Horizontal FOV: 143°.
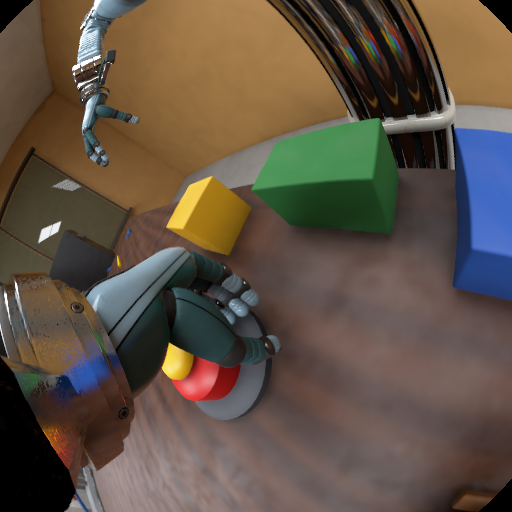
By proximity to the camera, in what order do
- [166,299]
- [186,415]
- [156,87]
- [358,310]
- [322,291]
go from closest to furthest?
[166,299]
[358,310]
[322,291]
[186,415]
[156,87]

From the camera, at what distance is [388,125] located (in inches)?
10.34

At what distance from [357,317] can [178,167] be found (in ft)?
14.591

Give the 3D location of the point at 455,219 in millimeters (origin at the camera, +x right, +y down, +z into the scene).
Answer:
(138, -25, 91)

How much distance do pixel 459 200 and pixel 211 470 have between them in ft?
1.011

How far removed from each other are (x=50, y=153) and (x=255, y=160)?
3946 mm

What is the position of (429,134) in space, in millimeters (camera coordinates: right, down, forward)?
(312, -219, 226)

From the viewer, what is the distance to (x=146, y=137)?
294.1 cm

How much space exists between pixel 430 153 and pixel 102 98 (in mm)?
631

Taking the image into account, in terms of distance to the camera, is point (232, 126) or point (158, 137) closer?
point (232, 126)

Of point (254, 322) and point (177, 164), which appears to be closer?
point (254, 322)

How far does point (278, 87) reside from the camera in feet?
4.479

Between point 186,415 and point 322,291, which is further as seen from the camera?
point 186,415

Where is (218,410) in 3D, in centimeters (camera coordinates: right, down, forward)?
(-3.3, 13.5, 14.1)

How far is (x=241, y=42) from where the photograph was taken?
3.222ft

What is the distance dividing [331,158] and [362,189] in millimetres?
30

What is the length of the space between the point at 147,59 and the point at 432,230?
8.899 ft

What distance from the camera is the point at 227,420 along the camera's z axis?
0.145 metres

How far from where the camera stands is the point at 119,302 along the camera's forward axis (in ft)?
0.180

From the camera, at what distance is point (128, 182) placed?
10.849ft

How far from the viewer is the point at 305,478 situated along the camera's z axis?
79 mm

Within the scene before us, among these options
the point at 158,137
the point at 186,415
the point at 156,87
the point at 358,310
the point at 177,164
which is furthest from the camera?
the point at 177,164

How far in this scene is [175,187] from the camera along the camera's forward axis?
3.977 meters
